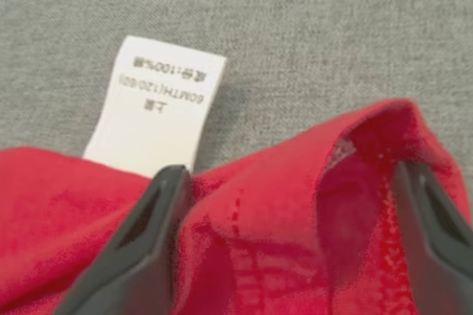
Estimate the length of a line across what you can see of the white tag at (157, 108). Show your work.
Real span ≈ 2.5 cm
Endpoints: (107, 93), (203, 123)
Span in pixels = √((203 - 107)² + (123 - 93)²) = 101 px
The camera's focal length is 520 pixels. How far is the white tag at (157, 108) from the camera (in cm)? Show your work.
Distance from the camera = focal length × real span / span in pixels = 520 × 2.5 / 101 = 12.9 cm
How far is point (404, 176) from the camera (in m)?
0.10
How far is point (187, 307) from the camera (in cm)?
9.7
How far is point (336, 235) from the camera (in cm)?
10.1
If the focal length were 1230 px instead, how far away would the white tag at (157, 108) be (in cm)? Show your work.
Distance from the camera = focal length × real span / span in pixels = 1230 × 2.5 / 101 = 30.4 cm
